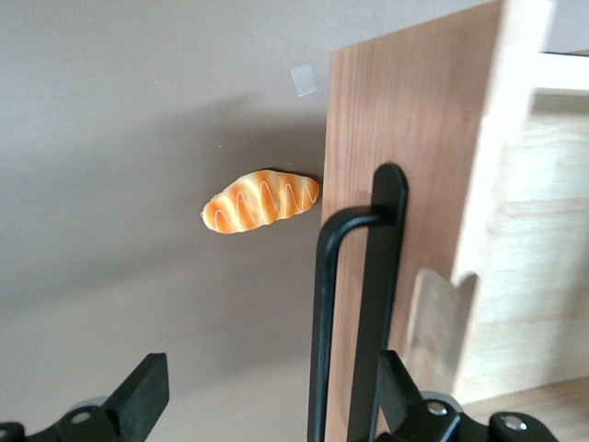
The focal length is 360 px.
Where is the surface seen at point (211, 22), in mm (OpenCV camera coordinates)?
(-86, -203, 353)

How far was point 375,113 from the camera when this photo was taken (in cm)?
17.7

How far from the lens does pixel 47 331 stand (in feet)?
1.355

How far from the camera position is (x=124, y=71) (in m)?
0.349

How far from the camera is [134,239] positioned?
1.326 feet

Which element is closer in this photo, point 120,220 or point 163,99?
point 163,99

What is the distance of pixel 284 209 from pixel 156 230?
148 mm

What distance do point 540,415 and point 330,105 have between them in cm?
32.7

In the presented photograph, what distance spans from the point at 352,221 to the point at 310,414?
0.121 m

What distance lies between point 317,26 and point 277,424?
21.75 inches

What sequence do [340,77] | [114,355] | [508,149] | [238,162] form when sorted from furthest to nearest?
[114,355] > [238,162] > [340,77] > [508,149]

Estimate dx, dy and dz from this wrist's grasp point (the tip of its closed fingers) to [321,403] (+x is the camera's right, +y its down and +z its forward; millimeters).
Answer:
(26, 47, 36)

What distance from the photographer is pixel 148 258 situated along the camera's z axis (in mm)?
415

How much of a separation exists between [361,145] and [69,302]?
0.390 m

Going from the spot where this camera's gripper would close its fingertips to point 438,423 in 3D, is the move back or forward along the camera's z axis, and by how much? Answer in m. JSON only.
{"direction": "back", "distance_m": 0.068}

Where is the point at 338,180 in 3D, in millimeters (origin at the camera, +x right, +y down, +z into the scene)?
(25, -29, 222)

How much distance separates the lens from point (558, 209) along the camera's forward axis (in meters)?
0.274

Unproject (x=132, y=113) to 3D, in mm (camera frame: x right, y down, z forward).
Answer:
(-168, -115, 362)

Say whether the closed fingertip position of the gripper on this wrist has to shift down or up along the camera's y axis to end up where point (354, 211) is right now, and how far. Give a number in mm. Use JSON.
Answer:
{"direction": "up", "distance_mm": 59}

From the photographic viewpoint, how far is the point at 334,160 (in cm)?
22.6

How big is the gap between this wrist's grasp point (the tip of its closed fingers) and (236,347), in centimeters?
34.9

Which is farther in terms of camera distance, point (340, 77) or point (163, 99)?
point (163, 99)

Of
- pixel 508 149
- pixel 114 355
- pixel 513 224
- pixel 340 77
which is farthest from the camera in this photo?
pixel 114 355

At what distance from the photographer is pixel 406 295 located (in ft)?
0.536

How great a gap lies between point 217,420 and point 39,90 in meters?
0.469

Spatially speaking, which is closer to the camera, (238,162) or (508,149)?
(508,149)

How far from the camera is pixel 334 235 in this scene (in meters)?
0.163
